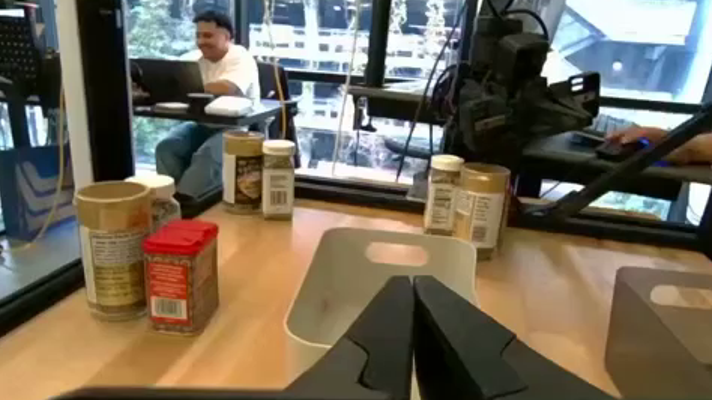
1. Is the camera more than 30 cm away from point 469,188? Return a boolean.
True
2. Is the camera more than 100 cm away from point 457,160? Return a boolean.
False
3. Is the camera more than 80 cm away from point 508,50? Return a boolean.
False
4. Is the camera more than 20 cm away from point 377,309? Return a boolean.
False
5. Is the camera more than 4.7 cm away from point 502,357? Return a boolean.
True
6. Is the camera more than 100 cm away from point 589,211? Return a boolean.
False
